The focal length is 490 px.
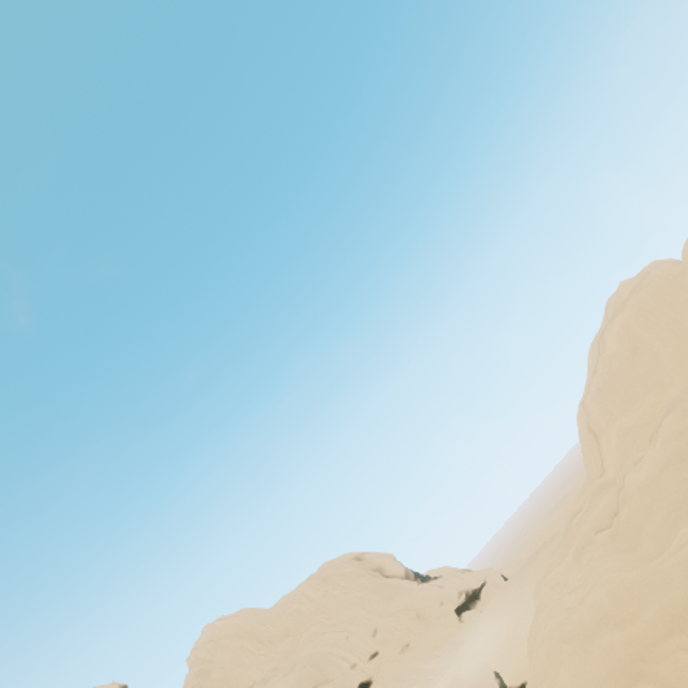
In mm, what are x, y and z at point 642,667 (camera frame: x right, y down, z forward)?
(7343, 7870, 13610)

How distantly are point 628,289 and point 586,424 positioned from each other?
214 inches

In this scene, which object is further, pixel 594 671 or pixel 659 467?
pixel 659 467

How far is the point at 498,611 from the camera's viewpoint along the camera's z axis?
54942 mm

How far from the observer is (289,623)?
2820 inches

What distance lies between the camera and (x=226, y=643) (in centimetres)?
7453

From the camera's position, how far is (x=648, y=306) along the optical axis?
18.6 metres

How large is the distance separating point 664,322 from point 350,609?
6188cm

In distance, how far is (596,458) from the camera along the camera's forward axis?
66.5 feet

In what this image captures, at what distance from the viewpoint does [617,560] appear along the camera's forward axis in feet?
53.3

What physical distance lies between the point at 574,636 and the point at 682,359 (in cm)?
960

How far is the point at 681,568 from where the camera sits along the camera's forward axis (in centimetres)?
1427

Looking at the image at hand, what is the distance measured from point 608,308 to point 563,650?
11839mm

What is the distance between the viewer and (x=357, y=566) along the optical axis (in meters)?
75.9

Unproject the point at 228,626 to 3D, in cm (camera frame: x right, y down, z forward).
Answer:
(-1740, 4083, 7652)

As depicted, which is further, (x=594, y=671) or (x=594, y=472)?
(x=594, y=472)

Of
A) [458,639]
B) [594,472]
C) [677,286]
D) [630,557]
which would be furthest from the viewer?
[458,639]

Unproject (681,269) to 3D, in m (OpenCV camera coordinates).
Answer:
(11.87, -2.80, 18.02)

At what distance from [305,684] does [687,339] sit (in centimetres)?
6139

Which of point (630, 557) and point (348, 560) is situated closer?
point (630, 557)

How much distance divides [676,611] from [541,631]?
504 cm

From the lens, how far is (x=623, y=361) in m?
19.2

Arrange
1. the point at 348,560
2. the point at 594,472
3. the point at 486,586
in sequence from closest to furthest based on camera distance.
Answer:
the point at 594,472 < the point at 486,586 < the point at 348,560
